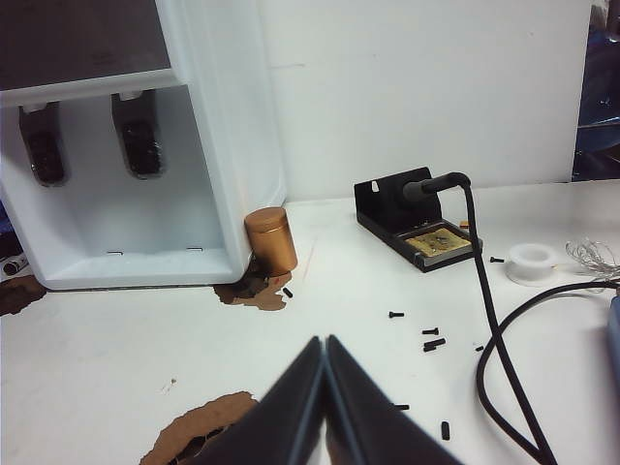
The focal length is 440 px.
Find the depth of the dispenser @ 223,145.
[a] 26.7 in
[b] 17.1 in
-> b
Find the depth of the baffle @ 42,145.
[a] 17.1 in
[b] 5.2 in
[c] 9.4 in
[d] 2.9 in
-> a
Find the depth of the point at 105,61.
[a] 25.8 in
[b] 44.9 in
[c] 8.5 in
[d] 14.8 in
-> d
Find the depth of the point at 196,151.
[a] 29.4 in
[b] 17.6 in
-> b
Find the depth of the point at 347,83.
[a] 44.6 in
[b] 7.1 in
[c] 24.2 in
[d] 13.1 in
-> c
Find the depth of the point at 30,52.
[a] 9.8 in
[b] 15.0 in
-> b
